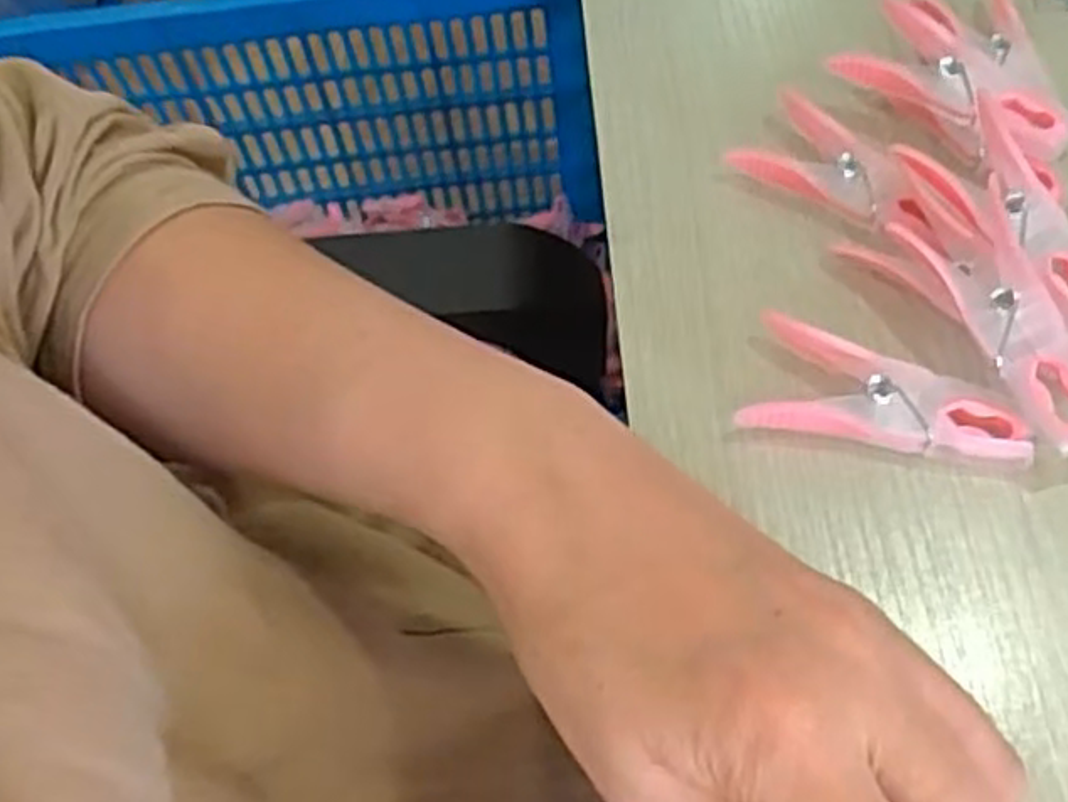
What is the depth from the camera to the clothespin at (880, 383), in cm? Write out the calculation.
Edge pixels: (765, 315), (1033, 459)
True size parallel to the image plane ≈ 8.5 cm
Size in the image = √((1033 - 765)² + (459 - 315)²) = 304 px
Focal length ≈ 1070 px
Depth = focal length × true size / size in the image = 1070 × 8.5 / 304 = 29.9 cm
